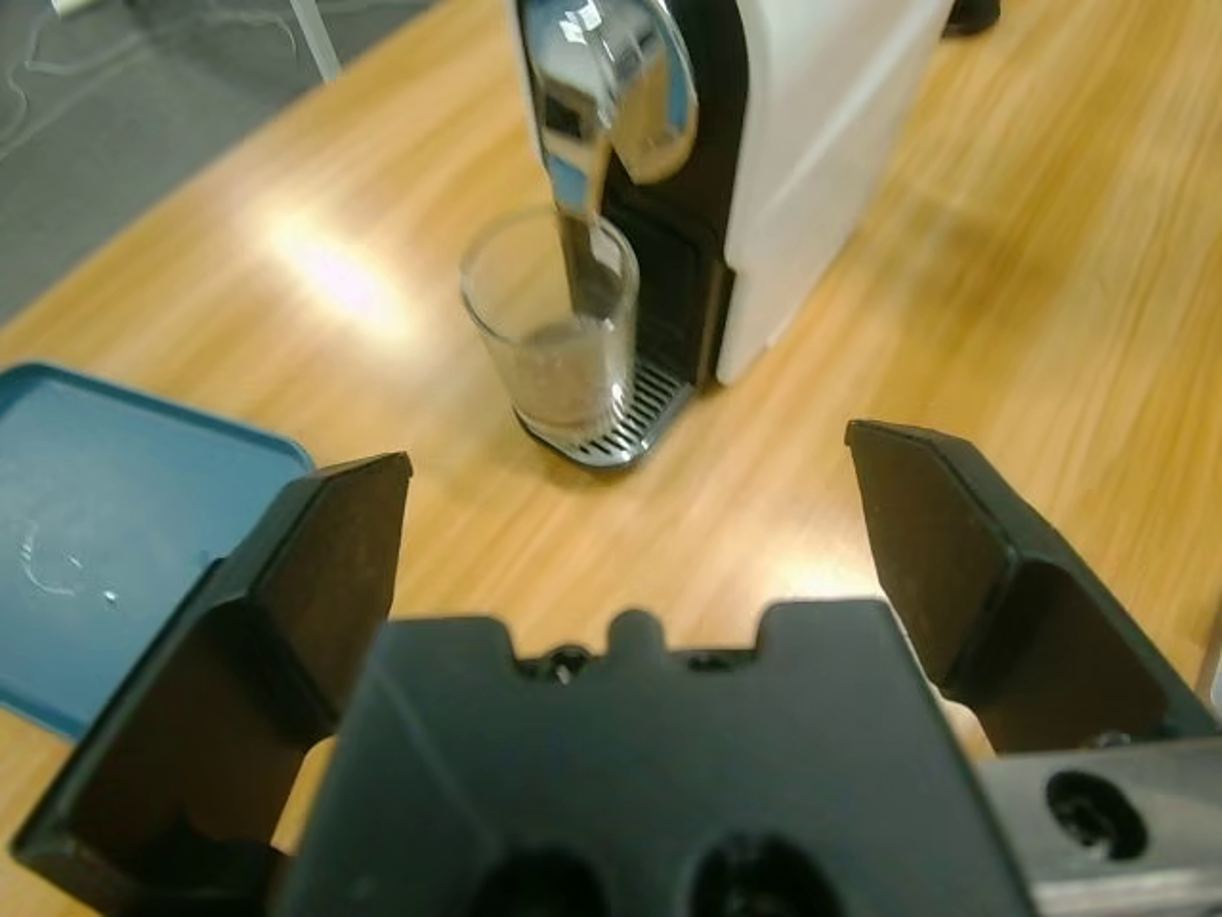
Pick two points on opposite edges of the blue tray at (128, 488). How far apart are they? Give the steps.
Physical size ≈ 18.1 cm
Edges: (58, 733), (162, 401)
Size in pixels = √((162 − 58)² + (733 − 401)²) = 348 px
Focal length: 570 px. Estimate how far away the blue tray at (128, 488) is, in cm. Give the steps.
Depth = focal length × physical size ÷ size in pixels = 570 × 18.1 ÷ 348 = 29.6 cm
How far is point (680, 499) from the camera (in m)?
0.308
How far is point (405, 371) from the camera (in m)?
0.343
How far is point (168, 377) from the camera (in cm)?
34.3
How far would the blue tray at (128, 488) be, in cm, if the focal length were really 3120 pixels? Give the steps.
Depth = focal length × physical size ÷ size in pixels = 3120 × 18.1 ÷ 348 = 162.3 cm
